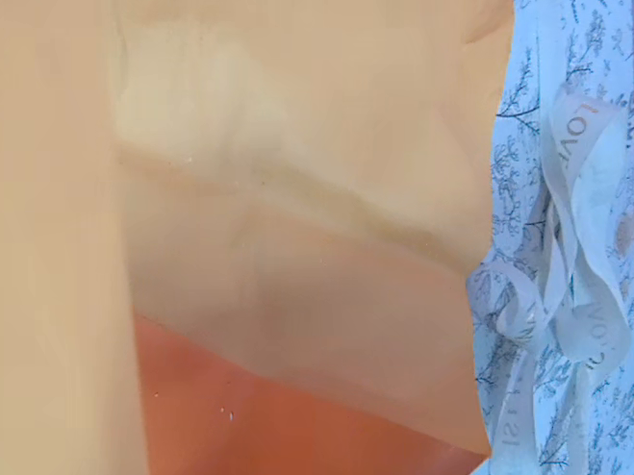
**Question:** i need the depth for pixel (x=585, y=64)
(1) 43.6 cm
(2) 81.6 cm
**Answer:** 1

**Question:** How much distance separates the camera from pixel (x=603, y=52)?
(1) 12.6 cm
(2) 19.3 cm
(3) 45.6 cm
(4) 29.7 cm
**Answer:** 3

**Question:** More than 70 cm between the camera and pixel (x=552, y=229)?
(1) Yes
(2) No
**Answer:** 2

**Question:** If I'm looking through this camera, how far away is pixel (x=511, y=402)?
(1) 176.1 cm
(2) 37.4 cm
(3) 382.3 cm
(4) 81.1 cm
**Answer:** 2

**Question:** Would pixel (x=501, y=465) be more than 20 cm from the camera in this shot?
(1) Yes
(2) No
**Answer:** 1

